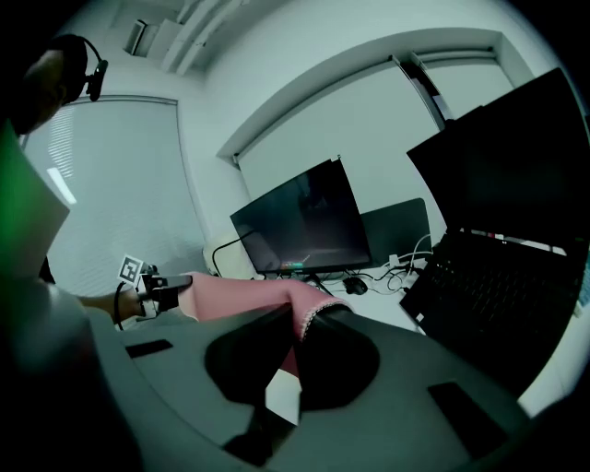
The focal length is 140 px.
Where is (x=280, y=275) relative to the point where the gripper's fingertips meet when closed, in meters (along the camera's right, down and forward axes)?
(-0.082, 0.172, 0.645)

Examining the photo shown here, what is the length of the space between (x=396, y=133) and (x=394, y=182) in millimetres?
253

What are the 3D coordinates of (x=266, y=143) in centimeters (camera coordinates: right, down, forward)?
(-20.9, -64.2, 86.4)

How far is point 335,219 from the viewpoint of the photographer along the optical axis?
442 millimetres

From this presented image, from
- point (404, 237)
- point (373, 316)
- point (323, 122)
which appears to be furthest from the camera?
point (323, 122)

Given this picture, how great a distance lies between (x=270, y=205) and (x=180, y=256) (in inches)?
24.08

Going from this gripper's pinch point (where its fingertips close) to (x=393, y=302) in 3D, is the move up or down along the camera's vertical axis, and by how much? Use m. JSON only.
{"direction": "down", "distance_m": 0.154}

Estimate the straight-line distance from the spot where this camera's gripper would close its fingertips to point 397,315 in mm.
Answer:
381

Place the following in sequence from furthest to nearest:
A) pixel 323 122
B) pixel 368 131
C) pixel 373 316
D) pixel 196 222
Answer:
pixel 196 222, pixel 323 122, pixel 368 131, pixel 373 316

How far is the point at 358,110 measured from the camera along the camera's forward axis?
54.7cm

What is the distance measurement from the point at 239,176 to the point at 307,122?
2.351 ft

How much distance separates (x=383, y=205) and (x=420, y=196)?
0.19m

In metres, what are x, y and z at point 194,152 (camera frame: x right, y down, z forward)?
(-0.745, -0.597, 0.788)

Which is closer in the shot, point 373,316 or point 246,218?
point 373,316

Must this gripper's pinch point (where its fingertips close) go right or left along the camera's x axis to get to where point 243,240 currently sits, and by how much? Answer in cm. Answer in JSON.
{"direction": "left", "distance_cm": 28.1}

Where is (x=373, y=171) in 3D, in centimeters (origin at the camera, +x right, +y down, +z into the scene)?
(39.2, -32.4, 61.9)

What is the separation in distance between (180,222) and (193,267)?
27.8 cm

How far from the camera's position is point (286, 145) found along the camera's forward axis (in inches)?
31.60

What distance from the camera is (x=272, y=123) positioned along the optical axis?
2.625 ft

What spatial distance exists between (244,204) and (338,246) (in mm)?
905

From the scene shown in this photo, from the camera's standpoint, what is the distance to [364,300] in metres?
0.42

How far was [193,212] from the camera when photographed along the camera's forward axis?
0.76 metres

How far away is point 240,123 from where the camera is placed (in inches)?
29.22

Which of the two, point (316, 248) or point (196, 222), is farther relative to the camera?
point (196, 222)

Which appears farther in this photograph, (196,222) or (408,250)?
(196,222)

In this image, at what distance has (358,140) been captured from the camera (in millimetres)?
605

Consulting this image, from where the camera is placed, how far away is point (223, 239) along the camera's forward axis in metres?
0.71
